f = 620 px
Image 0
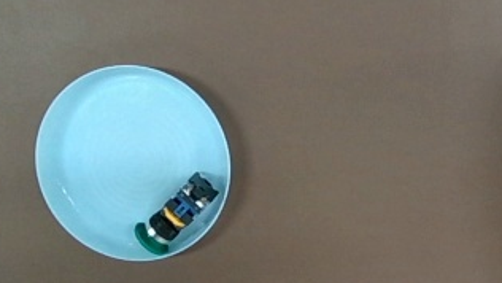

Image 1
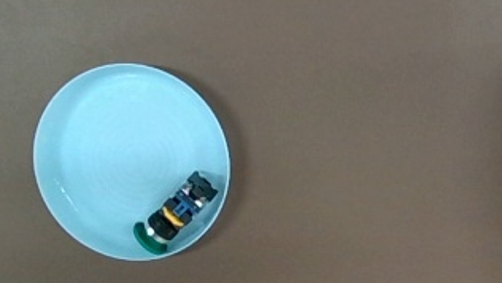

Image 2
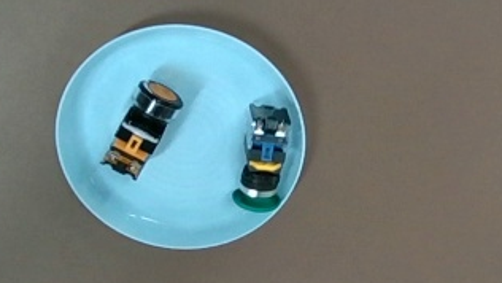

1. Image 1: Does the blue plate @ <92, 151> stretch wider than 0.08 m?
Yep
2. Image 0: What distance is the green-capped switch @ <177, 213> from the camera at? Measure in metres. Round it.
0.56 m
